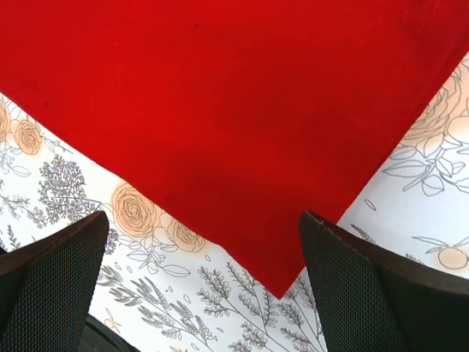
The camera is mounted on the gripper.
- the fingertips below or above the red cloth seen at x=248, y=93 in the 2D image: below
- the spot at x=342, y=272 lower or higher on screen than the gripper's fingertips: lower
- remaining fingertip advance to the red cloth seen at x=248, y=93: 6.4 cm
